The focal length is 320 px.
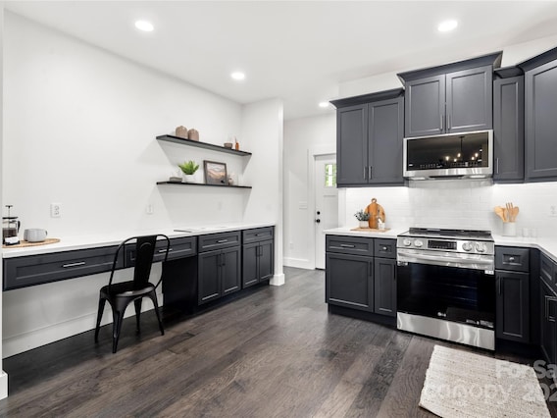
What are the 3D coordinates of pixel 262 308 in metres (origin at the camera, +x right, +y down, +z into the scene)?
(-0.19, 1.19, 3.76)

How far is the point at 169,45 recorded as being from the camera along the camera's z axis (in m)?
3.25

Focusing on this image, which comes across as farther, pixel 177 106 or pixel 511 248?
pixel 177 106

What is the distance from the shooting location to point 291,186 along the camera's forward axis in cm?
607

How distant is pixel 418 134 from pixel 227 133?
2791 millimetres

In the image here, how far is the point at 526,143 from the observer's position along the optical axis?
9.16ft

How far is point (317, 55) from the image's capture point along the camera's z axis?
11.4 feet

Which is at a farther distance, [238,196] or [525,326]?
[238,196]

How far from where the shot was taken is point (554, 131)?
8.54 ft

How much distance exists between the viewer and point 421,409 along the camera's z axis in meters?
1.91

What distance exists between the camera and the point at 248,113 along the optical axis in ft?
16.8

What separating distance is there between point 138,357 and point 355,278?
7.14 feet

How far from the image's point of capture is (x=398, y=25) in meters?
2.84

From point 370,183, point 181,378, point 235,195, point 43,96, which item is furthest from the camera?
point 235,195

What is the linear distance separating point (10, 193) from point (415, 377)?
3.52m

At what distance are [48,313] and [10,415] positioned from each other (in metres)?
1.13

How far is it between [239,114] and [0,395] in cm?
429

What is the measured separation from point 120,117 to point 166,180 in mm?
868

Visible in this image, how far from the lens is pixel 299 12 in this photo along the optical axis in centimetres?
268

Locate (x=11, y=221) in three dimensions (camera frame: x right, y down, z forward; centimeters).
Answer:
(-206, 9, 247)

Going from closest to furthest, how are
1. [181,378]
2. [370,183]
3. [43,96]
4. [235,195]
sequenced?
[181,378] < [43,96] < [370,183] < [235,195]

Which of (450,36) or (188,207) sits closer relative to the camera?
(450,36)

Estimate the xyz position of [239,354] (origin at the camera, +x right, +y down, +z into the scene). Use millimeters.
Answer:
(-320, 1208, 2623)
